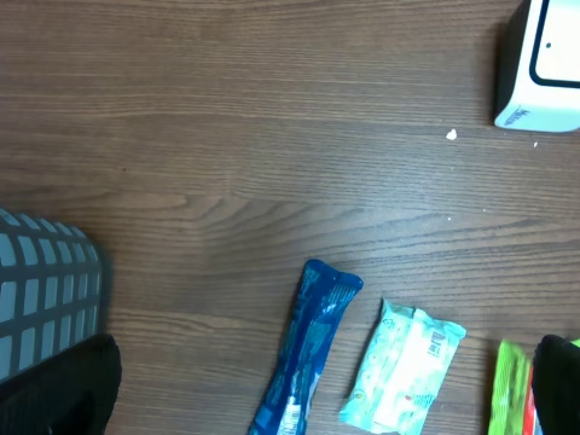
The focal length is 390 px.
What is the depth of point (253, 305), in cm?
40.9
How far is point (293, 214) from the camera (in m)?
0.414
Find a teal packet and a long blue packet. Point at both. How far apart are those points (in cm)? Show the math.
Teal packet: at (413, 343), depth ≈ 37.3 cm
Long blue packet: at (328, 290), depth ≈ 37.7 cm
Gap across the image ≈ 9.6 cm
Depth gap = 37.7 − 37.3 = 0.4 cm
Total distance = √(gap across the image² + depth gap²) = √(9.6² + 0.4²) = 9.6 cm
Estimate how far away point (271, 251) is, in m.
0.412
